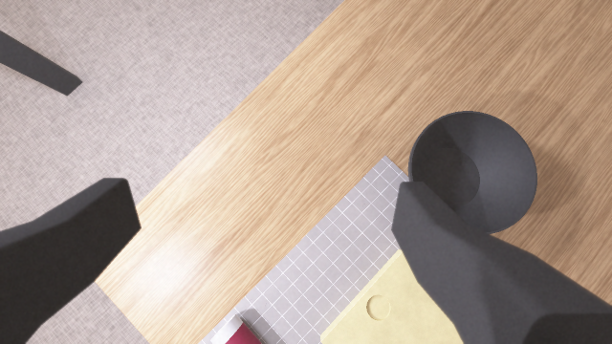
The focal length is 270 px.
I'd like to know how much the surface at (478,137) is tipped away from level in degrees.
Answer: 58 degrees.
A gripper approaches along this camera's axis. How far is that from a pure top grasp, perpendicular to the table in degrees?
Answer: 9 degrees.
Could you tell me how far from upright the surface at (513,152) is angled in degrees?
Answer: 22 degrees.
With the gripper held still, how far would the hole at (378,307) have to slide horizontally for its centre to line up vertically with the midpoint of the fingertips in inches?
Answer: 6.6 inches.
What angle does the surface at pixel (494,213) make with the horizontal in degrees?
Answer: 61 degrees.
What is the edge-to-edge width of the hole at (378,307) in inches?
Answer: 1.3 inches.
